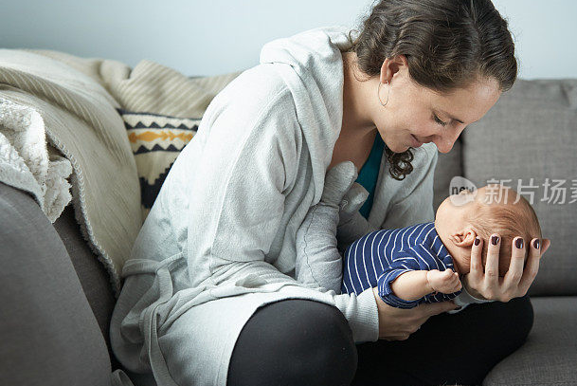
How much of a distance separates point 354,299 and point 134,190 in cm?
58

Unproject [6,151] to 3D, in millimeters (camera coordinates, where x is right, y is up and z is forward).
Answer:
(-407, 60, 948)

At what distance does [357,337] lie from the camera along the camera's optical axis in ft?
3.76

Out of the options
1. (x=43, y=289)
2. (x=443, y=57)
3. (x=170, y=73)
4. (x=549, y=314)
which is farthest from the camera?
(x=170, y=73)

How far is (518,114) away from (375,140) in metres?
0.54

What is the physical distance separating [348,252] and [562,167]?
2.42 feet

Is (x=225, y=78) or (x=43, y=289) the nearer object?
(x=43, y=289)

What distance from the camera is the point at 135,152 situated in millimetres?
1550

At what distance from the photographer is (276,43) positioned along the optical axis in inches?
51.3

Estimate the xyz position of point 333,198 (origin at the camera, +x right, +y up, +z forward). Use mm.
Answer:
(88, -11, 1303)

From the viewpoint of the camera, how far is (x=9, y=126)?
1060mm

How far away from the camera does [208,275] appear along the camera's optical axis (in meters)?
1.15

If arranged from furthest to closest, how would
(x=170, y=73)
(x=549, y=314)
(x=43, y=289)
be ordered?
(x=170, y=73), (x=549, y=314), (x=43, y=289)

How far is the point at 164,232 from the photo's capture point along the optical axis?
1278 mm

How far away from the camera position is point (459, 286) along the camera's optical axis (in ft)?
3.58

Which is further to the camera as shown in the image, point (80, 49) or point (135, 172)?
point (80, 49)

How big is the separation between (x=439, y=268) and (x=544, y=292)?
2.23 ft

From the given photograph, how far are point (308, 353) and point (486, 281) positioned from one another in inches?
13.1

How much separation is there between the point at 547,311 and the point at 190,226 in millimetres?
863

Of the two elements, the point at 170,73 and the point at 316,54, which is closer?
the point at 316,54

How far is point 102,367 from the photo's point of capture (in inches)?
36.1

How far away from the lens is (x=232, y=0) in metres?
2.01

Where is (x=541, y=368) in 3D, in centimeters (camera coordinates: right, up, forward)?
(46, -32, 121)
